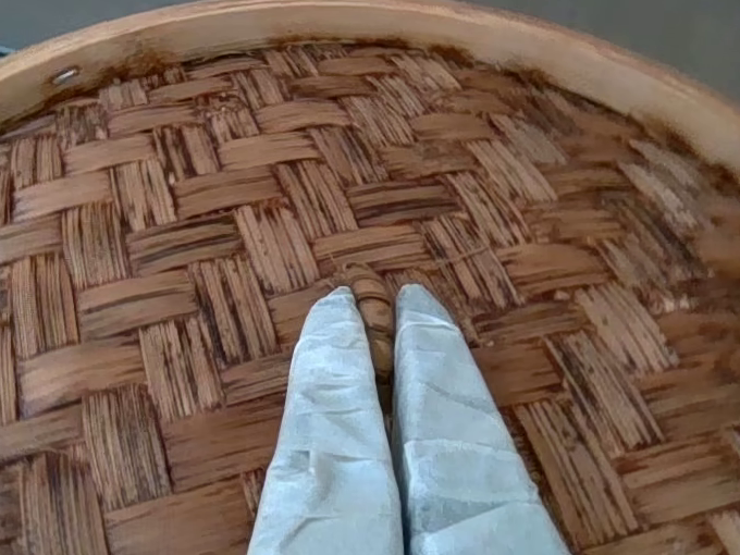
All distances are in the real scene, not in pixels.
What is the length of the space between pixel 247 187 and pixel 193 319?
0.039 metres

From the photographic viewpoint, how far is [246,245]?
17.4 cm

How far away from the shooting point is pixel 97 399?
15.3cm

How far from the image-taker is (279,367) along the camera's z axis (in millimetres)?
156

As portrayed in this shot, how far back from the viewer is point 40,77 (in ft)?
0.631

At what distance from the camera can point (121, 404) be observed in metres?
0.153

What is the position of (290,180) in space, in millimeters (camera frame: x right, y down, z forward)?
(-21, -25, 184)

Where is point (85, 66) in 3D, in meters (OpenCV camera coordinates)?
(-0.081, -0.060, 0.197)

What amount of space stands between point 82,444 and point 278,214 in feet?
0.238

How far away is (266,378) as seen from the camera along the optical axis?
0.155 meters

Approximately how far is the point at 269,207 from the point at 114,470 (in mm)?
75

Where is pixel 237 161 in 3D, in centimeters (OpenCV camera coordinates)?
(-3.6, -3.1, 18.7)

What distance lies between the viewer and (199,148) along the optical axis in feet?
0.623

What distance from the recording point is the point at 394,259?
0.553 ft

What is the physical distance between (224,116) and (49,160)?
4.9 cm

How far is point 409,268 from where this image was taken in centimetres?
16.7

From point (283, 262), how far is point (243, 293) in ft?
0.040
